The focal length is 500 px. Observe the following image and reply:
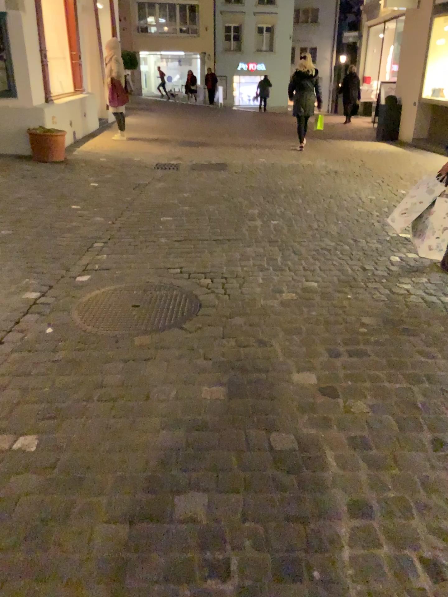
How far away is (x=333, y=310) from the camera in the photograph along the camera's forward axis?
2.81 m

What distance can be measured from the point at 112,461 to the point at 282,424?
0.65m

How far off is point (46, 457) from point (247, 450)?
71 centimetres

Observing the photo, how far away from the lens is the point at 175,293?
10.00 feet

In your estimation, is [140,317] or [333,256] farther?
[333,256]

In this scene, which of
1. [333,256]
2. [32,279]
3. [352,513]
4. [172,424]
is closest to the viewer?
[352,513]

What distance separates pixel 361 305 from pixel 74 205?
3.17m

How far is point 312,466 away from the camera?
172 centimetres

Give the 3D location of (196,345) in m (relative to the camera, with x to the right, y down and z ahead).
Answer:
(-0.13, 0.26, 2.48)

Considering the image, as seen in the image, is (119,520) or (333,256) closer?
(119,520)

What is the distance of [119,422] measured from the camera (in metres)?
1.93

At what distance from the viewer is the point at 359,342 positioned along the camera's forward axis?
97.6 inches

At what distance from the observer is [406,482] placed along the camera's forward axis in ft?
5.39

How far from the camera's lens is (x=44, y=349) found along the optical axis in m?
2.44

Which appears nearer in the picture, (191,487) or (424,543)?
(424,543)

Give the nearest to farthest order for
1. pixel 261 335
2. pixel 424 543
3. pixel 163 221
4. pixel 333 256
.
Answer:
pixel 424 543 < pixel 261 335 < pixel 333 256 < pixel 163 221

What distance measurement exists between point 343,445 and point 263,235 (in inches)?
99.9

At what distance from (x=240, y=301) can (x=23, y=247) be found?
187 centimetres

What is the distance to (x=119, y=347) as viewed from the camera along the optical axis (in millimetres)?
2457

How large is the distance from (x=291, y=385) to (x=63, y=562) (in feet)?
3.71

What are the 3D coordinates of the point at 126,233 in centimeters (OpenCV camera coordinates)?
(-81, -49, 418)

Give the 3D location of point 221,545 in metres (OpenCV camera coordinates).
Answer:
(0.00, 0.73, 1.42)

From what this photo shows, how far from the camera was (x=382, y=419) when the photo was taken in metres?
1.95
